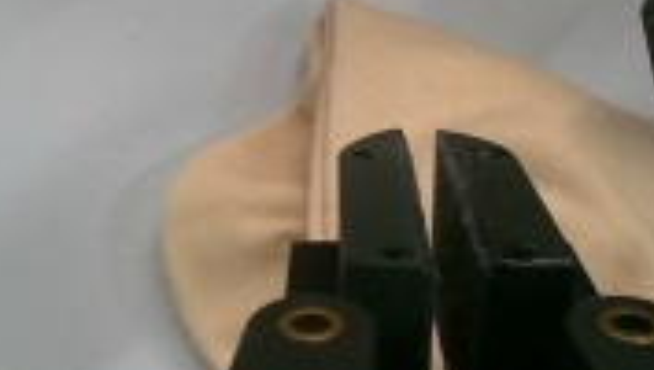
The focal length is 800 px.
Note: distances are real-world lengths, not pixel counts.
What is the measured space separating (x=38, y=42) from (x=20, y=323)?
5.8 centimetres

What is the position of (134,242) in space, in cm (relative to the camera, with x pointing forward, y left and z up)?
(15.3, 3.6, -1.1)

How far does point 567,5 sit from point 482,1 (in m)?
0.026

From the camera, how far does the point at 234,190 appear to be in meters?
0.160

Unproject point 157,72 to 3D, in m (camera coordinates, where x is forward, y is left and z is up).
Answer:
(0.170, 0.036, 0.024)

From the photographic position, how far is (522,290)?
61 mm

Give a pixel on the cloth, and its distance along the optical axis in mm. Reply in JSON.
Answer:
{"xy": [260, 205], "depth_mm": 160}

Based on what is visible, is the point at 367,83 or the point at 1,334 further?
the point at 367,83

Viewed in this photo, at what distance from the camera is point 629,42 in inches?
8.55

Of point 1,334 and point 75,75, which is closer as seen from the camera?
point 1,334

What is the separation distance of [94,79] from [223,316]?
0.056m

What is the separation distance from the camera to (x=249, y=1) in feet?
0.604

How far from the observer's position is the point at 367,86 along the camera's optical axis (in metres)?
0.165

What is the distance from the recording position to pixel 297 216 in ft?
0.531

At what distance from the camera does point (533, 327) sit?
0.202 ft

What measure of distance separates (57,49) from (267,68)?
4.4 centimetres

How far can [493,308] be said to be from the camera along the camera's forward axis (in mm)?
62
